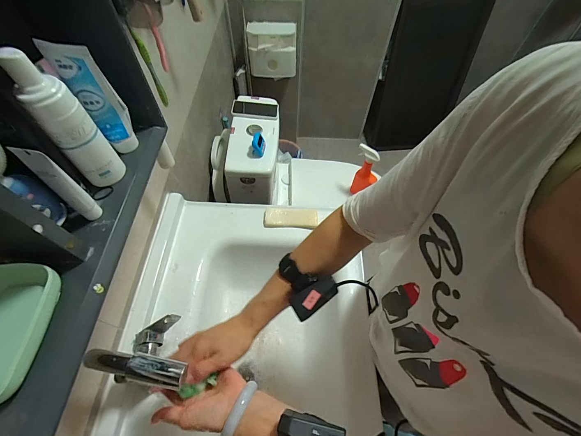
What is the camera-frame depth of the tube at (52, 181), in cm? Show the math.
Edge pixels: (20, 148), (97, 219)
Actual span across the line of sight ≈ 11.2 cm
Apparent span = √((97 − 20)² + (219 − 148)²) = 105 px
Focal length ≈ 280 px
Depth = focal length × actual span ÷ apparent span = 280 × 11.2 ÷ 105 = 29.9 cm
